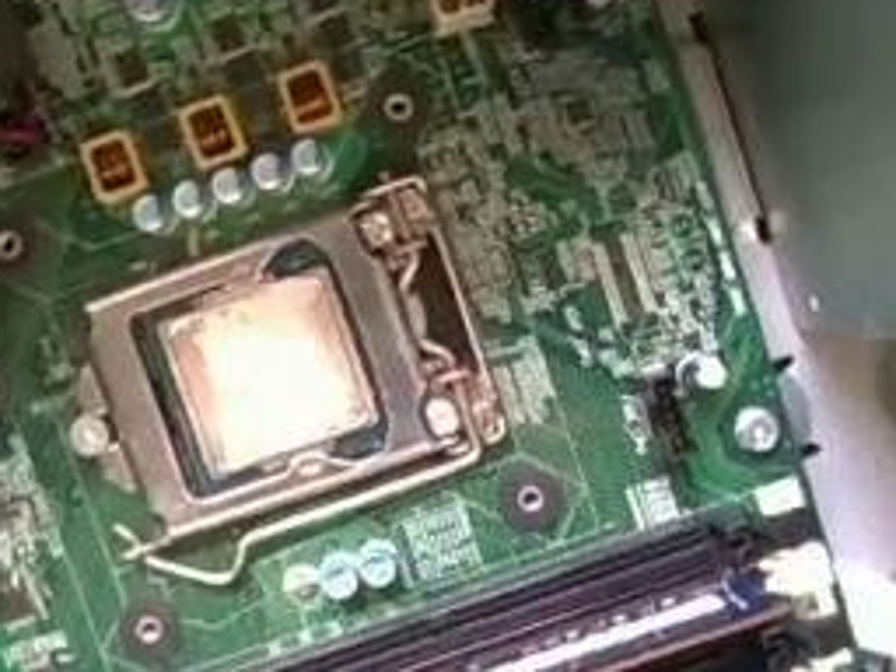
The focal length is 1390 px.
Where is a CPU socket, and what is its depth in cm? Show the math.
Location: (295, 379)
Opposite edges: (106, 464), (466, 319)
Apparent size = sqrt((466 - 106)**2 + (464 - 319)**2) = 388 px
True size ~ 7.1 cm
Distance from the camera = focal length * true size / apparent size = 1390 * 7.1 / 388 = 25.4 cm
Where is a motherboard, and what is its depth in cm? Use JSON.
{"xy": [57, 327], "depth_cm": 25.3}
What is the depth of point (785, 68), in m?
0.22
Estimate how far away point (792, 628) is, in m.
0.24
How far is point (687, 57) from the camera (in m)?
0.25
